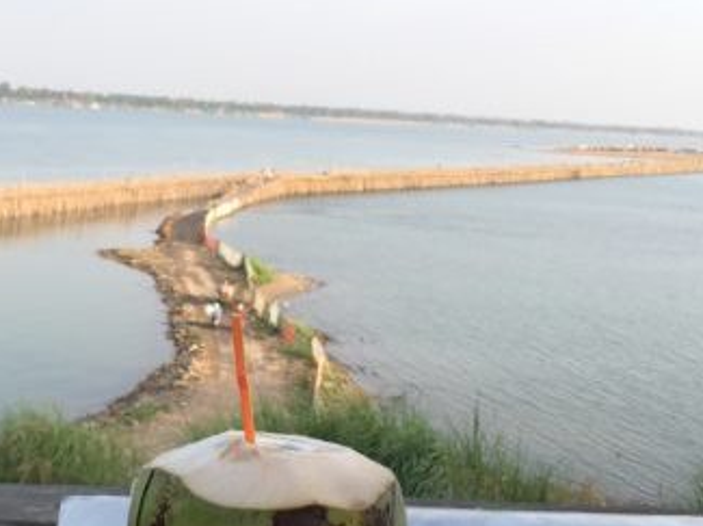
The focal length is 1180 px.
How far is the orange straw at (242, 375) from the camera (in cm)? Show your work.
Opposite edges: (235, 308), (249, 444)
Real span ≈ 16.5 cm
Span in the image = √((249 − 235)² + (444 − 308)²) = 137 px
Distance = focal length × real span / span in the image = 1180 × 16.5 / 137 = 142.1 cm
